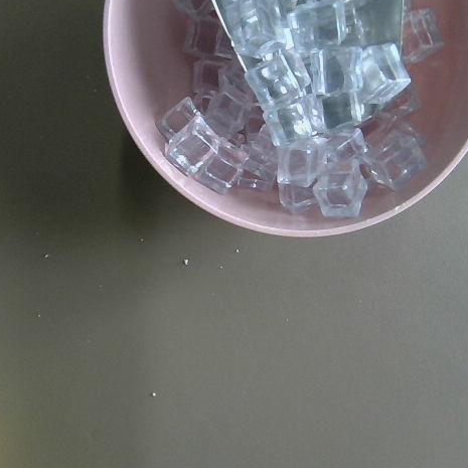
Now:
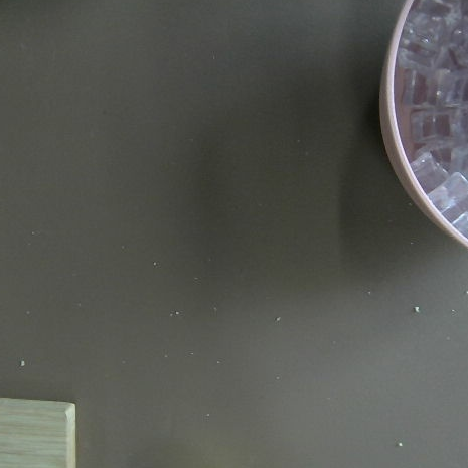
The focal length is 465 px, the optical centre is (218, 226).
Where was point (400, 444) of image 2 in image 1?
[153, 394]
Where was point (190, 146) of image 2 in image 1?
out of view
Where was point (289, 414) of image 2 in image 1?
[48, 353]
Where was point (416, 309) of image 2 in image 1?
[185, 262]
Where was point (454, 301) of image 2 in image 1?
[224, 258]
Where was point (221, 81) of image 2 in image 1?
[13, 3]
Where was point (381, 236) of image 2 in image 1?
[160, 184]
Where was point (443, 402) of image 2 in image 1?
[203, 356]
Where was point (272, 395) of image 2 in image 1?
[33, 332]
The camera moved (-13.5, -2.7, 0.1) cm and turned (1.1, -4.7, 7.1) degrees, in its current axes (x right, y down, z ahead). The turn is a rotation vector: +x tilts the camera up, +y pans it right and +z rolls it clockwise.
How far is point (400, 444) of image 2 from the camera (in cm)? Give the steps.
In image 1: (153, 394)
Lens distortion: small
With the camera's turn undone = (153, 394) rotated by (-1.1, 4.7, -7.1) degrees = (213, 407)
Parallax in x = 213 - 400 = -187 px
Pixels from centre = 213 - 218 = -5 px
Depth = (focal length * move right - pixels from centre * move ahead) / parallax = (465 * (-13.5) - (-5) * 0.1) / (-187) = (-6277.5 - (-0.5)) / (-187) = -6277 / (-187) = 33.6 cm
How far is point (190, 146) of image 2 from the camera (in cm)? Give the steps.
In image 1: out of view, so can't triangulate
Depth: about 33.8 cm
